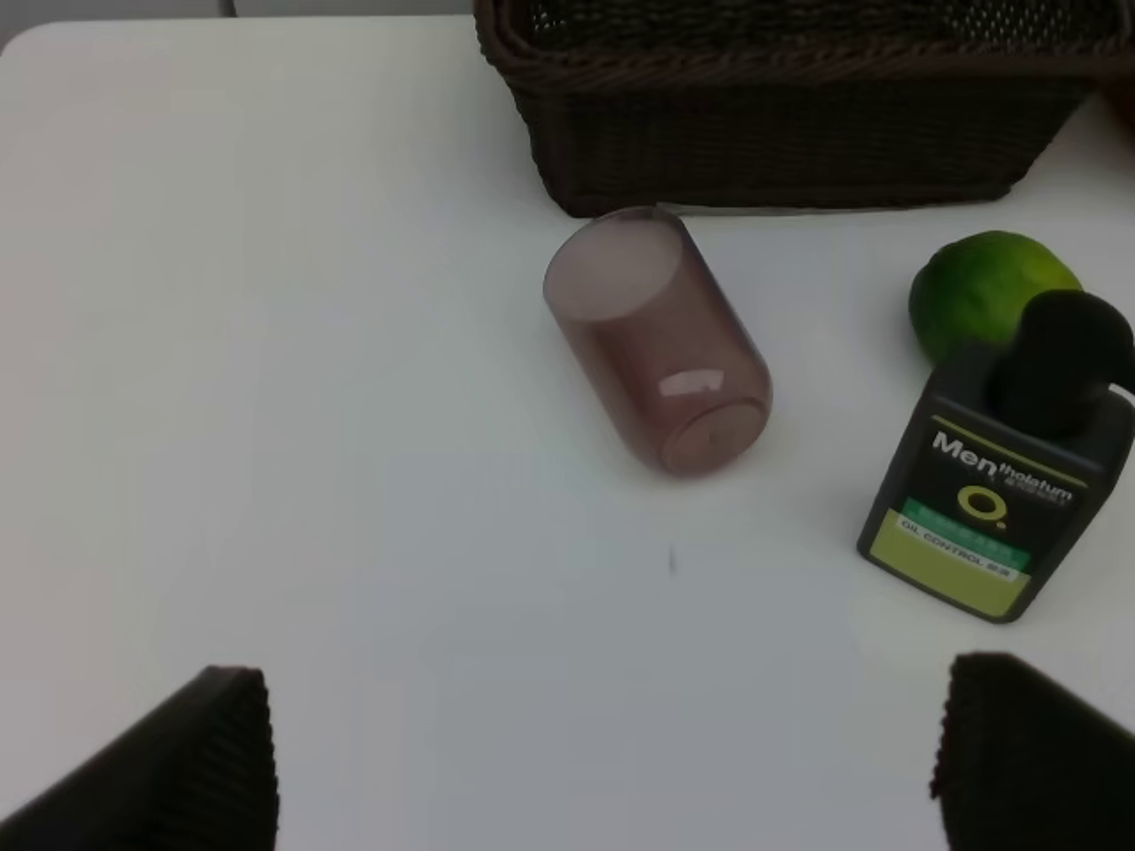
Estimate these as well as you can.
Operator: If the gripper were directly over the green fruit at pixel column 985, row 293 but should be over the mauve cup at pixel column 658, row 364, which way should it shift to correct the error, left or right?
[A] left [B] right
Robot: A
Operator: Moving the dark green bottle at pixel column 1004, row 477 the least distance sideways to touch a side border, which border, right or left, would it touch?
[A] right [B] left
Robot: A
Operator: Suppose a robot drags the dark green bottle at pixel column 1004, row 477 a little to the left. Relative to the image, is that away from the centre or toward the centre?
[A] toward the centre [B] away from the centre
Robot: A
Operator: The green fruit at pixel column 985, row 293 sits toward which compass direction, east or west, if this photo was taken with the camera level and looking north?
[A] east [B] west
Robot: A
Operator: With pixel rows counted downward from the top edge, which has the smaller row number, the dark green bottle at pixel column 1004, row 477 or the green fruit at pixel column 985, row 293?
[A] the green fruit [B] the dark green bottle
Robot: A
